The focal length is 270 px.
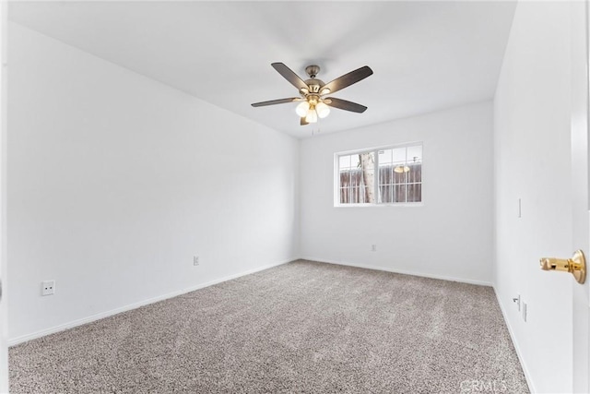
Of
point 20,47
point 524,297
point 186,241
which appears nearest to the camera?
point 524,297

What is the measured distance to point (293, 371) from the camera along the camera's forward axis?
1680 millimetres

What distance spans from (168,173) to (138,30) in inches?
55.6

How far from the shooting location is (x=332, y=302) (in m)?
2.88

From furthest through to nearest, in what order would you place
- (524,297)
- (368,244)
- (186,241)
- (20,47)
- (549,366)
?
(368,244), (186,241), (20,47), (524,297), (549,366)

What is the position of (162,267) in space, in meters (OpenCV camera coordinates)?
(-1.46, 0.77, 2.98)

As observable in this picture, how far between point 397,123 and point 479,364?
3.35 meters

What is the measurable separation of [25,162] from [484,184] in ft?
15.5

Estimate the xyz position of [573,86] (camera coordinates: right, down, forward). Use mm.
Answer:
(625, -248, 608)

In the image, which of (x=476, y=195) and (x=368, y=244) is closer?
(x=476, y=195)

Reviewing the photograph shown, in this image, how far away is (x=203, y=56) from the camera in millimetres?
2488

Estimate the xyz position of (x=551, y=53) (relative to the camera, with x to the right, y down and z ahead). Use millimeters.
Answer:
(1130, -629, 1194)

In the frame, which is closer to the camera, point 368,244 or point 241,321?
point 241,321

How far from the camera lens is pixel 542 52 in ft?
4.35

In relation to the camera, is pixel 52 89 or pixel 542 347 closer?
pixel 542 347

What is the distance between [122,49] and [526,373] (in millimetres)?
3774

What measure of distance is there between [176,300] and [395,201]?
3389 millimetres

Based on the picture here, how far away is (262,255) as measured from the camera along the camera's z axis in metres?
4.38

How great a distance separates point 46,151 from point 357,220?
3970 millimetres

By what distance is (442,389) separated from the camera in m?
1.51

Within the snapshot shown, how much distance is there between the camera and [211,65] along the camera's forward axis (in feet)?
8.66

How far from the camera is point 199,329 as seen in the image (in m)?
2.23

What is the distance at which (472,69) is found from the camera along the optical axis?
2697 millimetres
